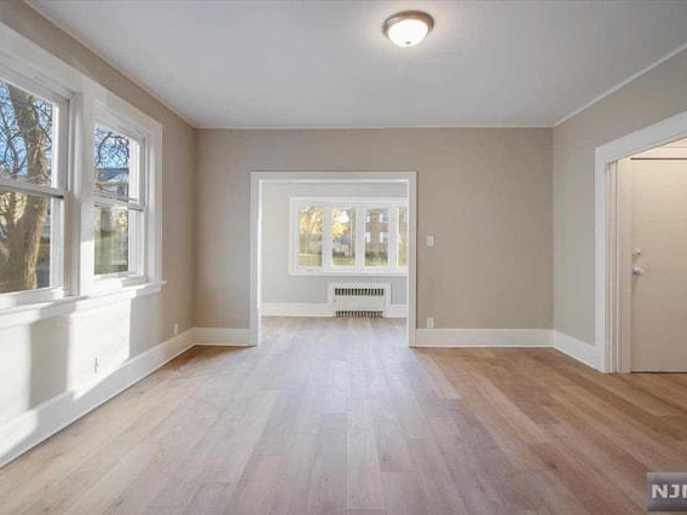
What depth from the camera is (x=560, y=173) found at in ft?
13.1

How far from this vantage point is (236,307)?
4.28 metres

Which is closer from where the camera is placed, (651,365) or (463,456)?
(463,456)

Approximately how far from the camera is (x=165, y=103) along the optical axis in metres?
3.57

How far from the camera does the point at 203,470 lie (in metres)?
1.84

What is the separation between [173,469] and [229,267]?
2.65 m

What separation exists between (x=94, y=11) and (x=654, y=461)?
4.11m

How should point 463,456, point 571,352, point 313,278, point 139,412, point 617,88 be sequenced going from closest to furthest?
point 463,456 → point 139,412 → point 617,88 → point 571,352 → point 313,278

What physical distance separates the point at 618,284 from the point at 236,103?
401cm

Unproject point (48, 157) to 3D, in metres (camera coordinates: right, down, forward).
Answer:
(-1.89, -0.64, 2.34)

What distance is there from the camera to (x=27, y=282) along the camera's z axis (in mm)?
2180

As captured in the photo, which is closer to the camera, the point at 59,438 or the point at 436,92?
the point at 59,438

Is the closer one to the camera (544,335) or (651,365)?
(651,365)

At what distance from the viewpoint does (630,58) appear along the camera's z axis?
260cm

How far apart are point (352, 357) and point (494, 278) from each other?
190 centimetres

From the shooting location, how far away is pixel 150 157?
3407 millimetres

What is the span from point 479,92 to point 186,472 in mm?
3573

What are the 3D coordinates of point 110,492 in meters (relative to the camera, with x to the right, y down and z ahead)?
(-1.09, 1.10, 1.69)

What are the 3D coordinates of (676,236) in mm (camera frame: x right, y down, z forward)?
(3100, -197, 3237)

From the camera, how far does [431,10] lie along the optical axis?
209 cm

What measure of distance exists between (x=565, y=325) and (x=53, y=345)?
4604 mm

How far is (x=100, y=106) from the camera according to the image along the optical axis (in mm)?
2712

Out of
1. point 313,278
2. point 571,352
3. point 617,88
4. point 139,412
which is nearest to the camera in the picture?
point 139,412
